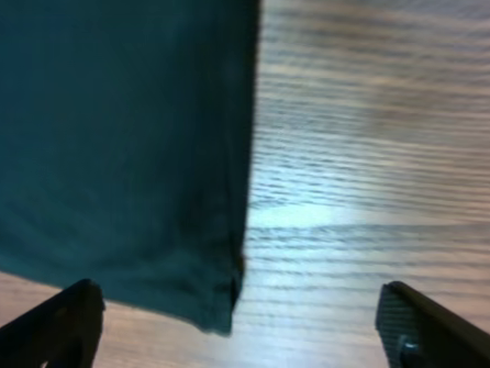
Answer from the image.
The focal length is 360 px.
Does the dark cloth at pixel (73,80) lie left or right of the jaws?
left
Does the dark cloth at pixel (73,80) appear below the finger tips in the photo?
no
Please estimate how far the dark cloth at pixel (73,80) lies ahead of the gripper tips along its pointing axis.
7.0 cm
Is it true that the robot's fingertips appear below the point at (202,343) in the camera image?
no
